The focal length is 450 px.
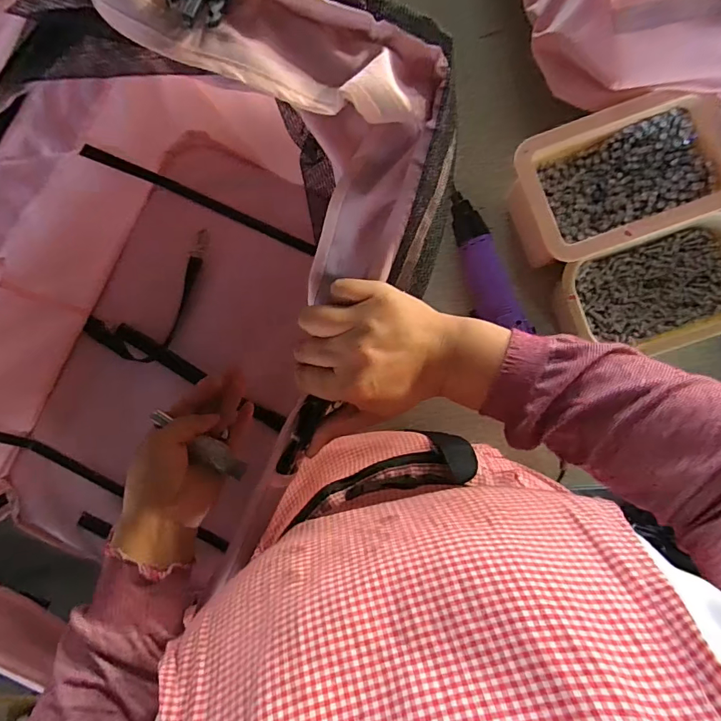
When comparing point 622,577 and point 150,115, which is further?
point 150,115

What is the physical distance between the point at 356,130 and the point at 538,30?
0.367 meters

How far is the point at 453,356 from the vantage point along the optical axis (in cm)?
31.8

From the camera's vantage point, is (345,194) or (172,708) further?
(345,194)

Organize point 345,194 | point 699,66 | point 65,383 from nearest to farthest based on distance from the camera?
point 345,194 → point 699,66 → point 65,383

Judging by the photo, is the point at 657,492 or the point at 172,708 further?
the point at 657,492

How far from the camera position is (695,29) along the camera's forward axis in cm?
46.6

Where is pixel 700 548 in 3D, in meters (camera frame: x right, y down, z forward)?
(0.195, 0.111, 0.271)

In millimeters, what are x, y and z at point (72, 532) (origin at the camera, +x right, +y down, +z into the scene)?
(-367, 220, 524)

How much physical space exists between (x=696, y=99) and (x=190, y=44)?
20.11 inches

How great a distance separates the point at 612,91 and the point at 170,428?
560mm

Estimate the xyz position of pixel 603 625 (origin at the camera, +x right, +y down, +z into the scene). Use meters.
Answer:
(0.095, 0.106, 0.180)

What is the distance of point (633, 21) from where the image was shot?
1.571ft

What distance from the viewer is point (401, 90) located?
0.289 metres

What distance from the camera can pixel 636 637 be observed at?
17.8 centimetres

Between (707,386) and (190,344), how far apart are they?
0.504 metres

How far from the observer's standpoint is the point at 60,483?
20.77 inches

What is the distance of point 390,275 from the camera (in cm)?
32.5

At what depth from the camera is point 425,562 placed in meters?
0.211

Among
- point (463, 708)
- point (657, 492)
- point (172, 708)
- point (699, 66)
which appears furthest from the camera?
point (699, 66)

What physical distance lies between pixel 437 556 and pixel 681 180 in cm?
50.8

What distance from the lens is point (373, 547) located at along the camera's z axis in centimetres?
23.2

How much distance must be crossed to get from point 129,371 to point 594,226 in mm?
569
